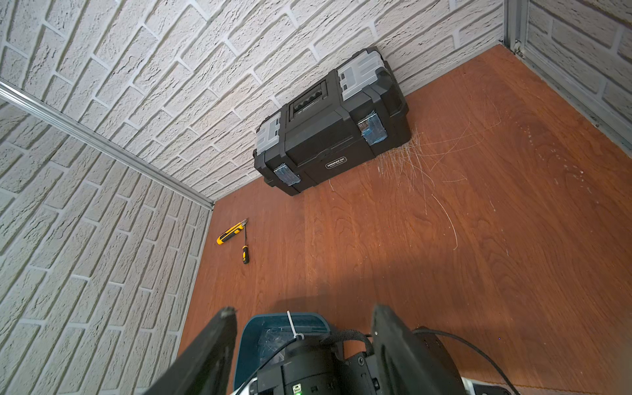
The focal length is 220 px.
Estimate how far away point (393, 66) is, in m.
0.612
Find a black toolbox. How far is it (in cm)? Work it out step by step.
Location: (343, 122)
Edge pixels: (254, 157), (399, 88)
Span in the image = √((399 - 254)² + (157 - 88)²) = 161 px
True span ≈ 38.8 cm
Depth = focal length × true span / span in the image = 220 × 38.8 / 161 = 53.0 cm
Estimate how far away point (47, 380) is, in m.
0.543
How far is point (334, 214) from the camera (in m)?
0.596
